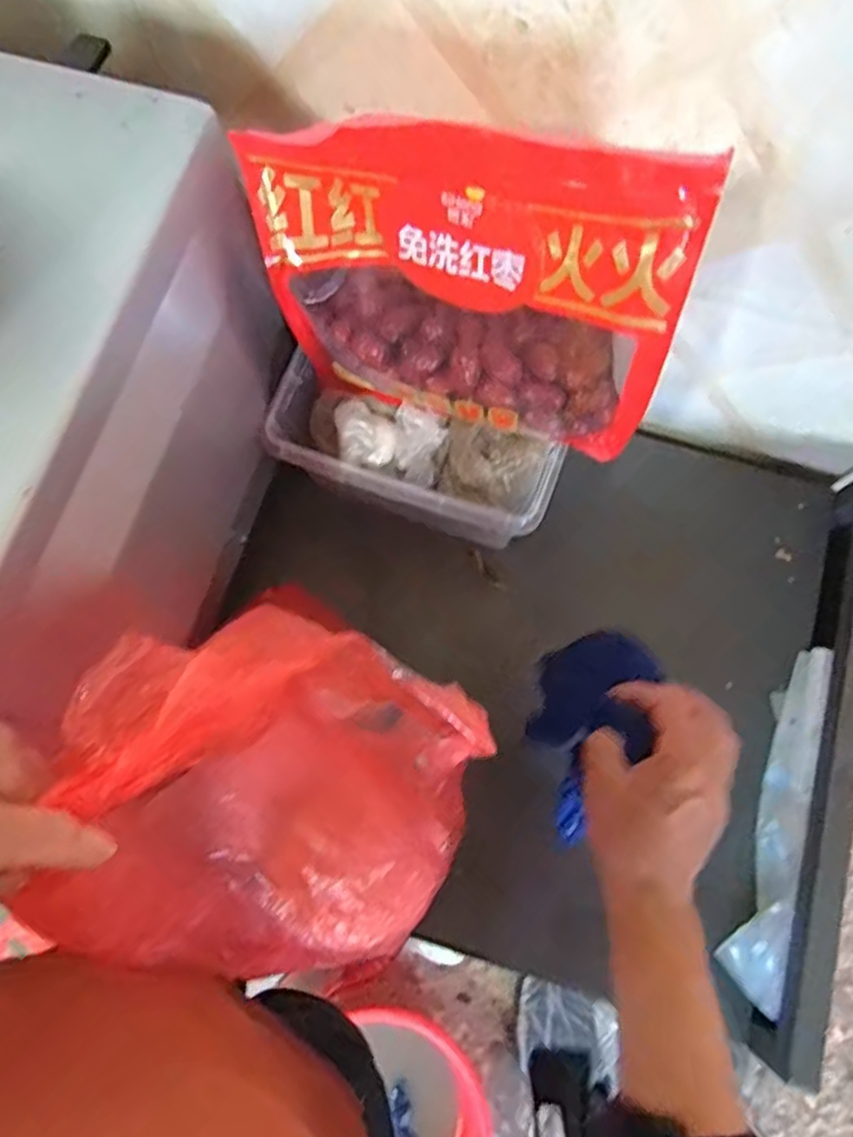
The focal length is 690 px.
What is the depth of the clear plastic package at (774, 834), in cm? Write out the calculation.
Edges: (800, 651), (748, 1001)
Physical size ≈ 24.8 cm
Apparent size = sqrt((800 - 748)^2 + (1001 - 651)^2) = 354 px
Depth = focal length * physical size / apparent size = 690 * 24.8 / 354 = 48.3 cm
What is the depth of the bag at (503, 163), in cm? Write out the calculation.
Edges: (229, 141), (720, 202)
Physical size ≈ 26.6 cm
Apparent size = sqrt((720 - 229)^2 + (202 - 141)^2) = 495 px
Depth = focal length * physical size / apparent size = 690 * 26.6 / 495 = 37.1 cm
